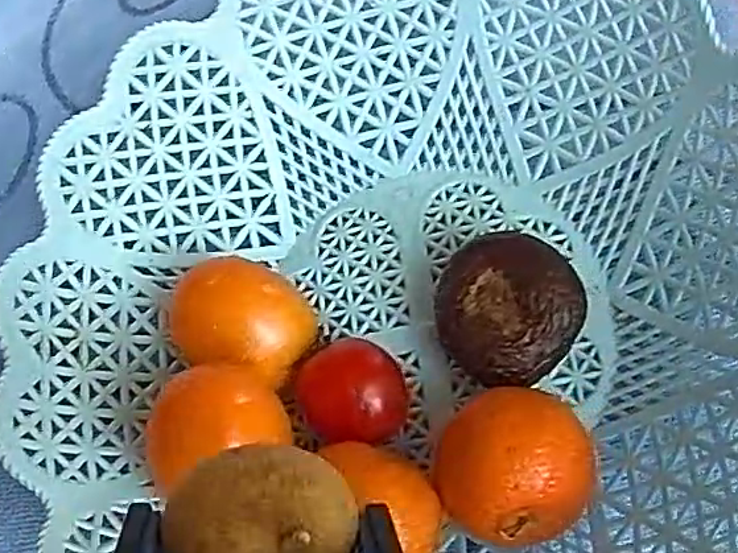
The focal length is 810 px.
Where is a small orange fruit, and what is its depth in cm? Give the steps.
Pixel: (512, 473)
Opposite edges: (459, 523), (571, 411)
Size in pixels = √((571 - 459)² + (523 - 411)²) = 158 px
Physical size ≈ 3.5 cm
Distance = focal length × physical size / size in pixels = 810 × 3.5 / 158 = 17.9 cm
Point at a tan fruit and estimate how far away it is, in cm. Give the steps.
Pixel: (263, 520)
Opposite edges: (161, 531), (355, 531)
Size in pixels = 355 - 161 = 194 px
Physical size ≈ 2.7 cm
Distance = focal length × physical size / size in pixels = 810 × 2.7 / 194 = 11.3 cm
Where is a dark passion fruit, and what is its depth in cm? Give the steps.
Pixel: (512, 305)
Opposite edges: (453, 362), (560, 254)
Size in pixels = √((560 - 453)² + (362 - 254)²) = 152 px
Physical size ≈ 3.7 cm
Distance = focal length × physical size / size in pixels = 810 × 3.7 / 152 = 19.7 cm
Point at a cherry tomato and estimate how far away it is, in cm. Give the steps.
Pixel: (351, 388)
Opposite edges: (294, 392), (407, 389)
Size in pixels = √((407 - 294)² + (392 - 389)²) = 113 px
Physical size ≈ 2.8 cm
Distance = focal length × physical size / size in pixels = 810 × 2.8 / 113 = 20.1 cm
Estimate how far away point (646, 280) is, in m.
0.197
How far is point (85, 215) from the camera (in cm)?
22.9
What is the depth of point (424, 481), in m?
0.180
